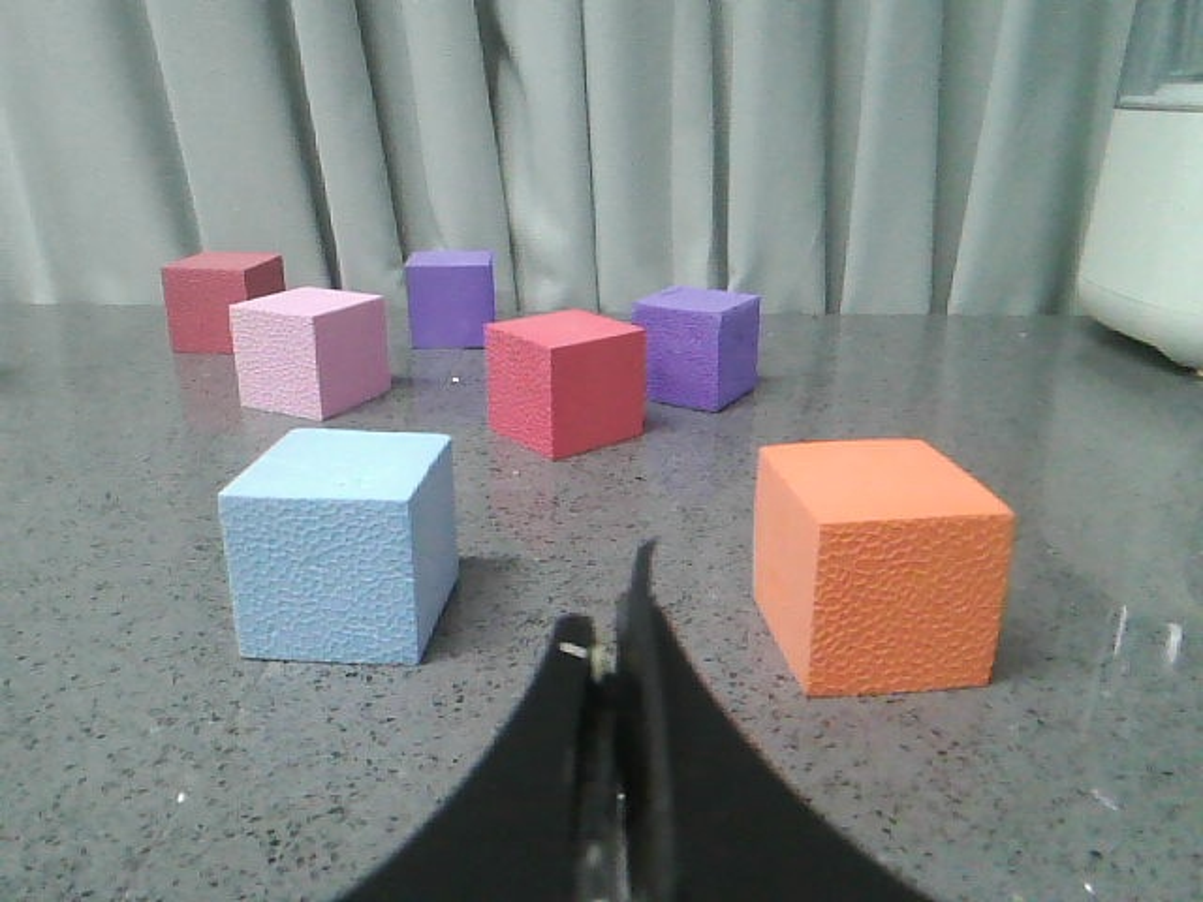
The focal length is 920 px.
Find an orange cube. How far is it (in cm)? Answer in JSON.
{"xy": [880, 560], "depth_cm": 26.9}
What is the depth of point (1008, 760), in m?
0.259
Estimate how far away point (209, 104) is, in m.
0.716
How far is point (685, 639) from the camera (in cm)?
31.4
